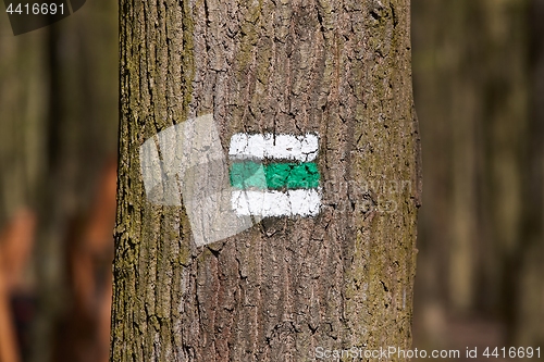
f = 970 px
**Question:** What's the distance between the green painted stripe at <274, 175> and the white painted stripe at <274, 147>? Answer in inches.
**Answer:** 1.3 in

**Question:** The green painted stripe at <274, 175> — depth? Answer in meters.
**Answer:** 1.117 m

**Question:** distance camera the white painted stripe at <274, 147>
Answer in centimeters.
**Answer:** 111.1 cm

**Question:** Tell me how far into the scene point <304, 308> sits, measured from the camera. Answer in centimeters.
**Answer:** 111.9 cm

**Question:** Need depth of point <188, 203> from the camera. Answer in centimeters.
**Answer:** 111.7 cm

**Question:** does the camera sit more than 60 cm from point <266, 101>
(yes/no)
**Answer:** yes

